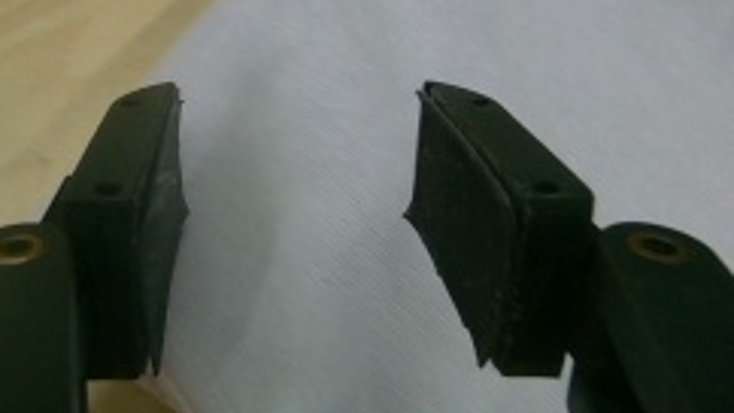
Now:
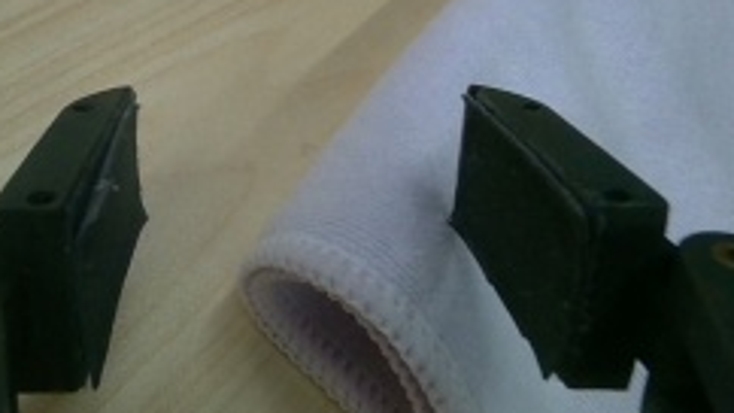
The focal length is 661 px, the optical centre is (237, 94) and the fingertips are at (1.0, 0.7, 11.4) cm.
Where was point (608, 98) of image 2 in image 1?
[405, 56]
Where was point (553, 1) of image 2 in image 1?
out of view
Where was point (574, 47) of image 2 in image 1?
[366, 4]
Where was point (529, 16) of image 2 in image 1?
out of view
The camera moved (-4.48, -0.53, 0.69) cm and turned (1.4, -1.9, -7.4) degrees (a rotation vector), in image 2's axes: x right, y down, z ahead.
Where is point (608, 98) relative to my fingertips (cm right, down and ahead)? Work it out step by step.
In image 1: (405, 56)
Lens distortion: small
Corrected for the turn = (405, 56) rotated by (-1.4, 1.9, 7.4) degrees = (431, 95)
Disparity in x = 431 − 608 = -177 px
Pixels from centre = 431 − 237 = 194 px
Depth = (focal length × move right − pixels from centre × move ahead) / disparity = (661 × (-4.48) − 194 × 0.69) / (-177) = (-2961.28 − 133.86) / (-177) = -3095.14 / (-177) = 17.5 cm
Right of the camera = (x − centre x) × depth / focal length = (608 − 237) × 17.5 / 661 = 9.8 cm
Down from the camera = (y − centre y) × depth / focal length = (98 − 94) × 17.5 / 661 = 0.1 cm
From the fingertips = (right, down, depth) − fingertips = (9.8, 0.1, 17.5) − (1.0, 0.7, 11.4) = (8.8, -0.6, 6.1) cm
Between the fingers? no
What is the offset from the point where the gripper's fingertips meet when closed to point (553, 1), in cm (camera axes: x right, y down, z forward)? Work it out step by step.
In image 1: out of view, so can't triangulate
Estimated depth ≈ 17.2 cm
Right of the camera = (x − centre x) × depth / focal length = (553 − 237) × 17.2 / 661 = 8.2 cm
Down from the camera = (y − centre y) × depth / focal length = (1 − 94) × 17.2 / 661 = -2.4 cm
From the fingertips = (right, down, depth) − fingertips = (8.2, -2.4, 17.2) − (1.0, 0.7, 11.4) = (7.2, -3.1, 5.8) cm
Between the fingers? no
